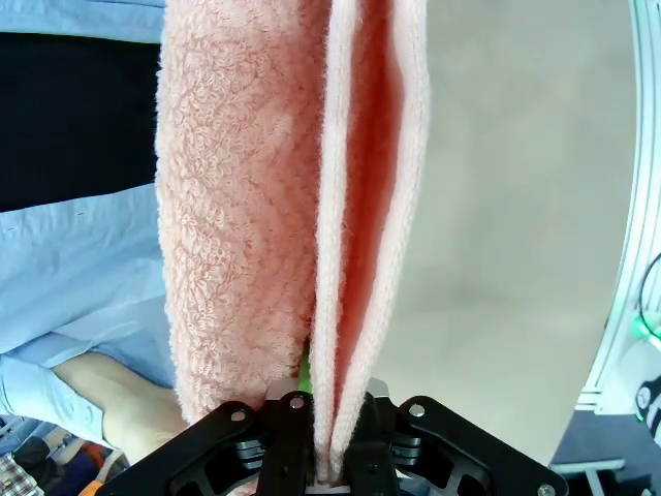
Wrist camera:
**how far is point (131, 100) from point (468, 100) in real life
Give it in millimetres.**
~403 mm

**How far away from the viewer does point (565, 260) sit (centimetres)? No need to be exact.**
~42 cm

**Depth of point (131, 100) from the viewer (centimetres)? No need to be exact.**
~38 cm

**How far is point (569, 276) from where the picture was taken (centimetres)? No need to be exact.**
~42 cm

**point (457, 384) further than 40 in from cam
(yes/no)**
No

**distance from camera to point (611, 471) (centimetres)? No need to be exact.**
~139 cm

